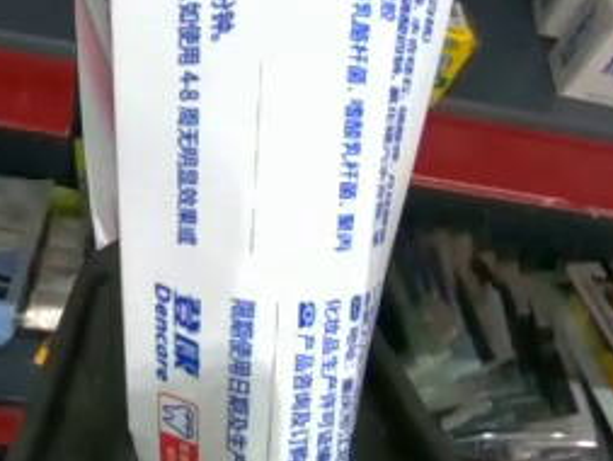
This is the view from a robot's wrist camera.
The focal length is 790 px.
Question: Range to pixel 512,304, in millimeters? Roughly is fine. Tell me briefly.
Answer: Depth: 912 millimeters.

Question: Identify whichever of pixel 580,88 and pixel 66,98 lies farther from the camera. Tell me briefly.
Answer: Pixel 580,88, I'd say.

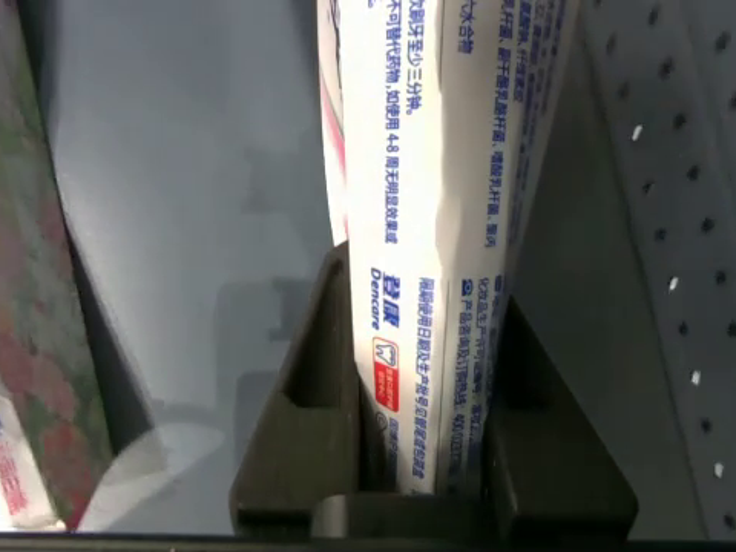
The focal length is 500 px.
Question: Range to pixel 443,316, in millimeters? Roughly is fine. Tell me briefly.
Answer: Depth: 71 millimeters.

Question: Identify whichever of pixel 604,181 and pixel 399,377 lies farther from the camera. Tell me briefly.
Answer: Pixel 604,181, I'd say.

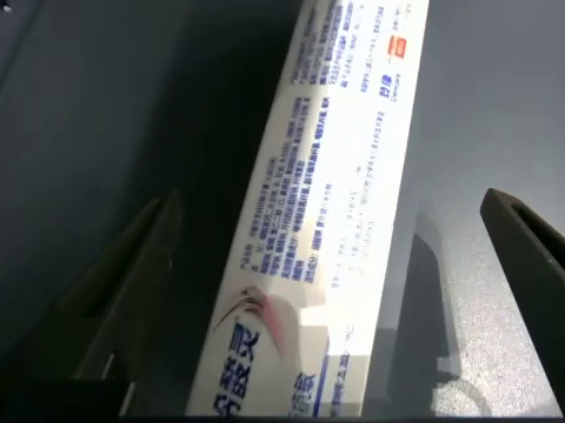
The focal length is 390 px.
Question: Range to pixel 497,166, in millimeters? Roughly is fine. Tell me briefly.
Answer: Depth: 155 millimeters.

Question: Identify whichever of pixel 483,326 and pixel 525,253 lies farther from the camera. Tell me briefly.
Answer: Pixel 483,326, I'd say.

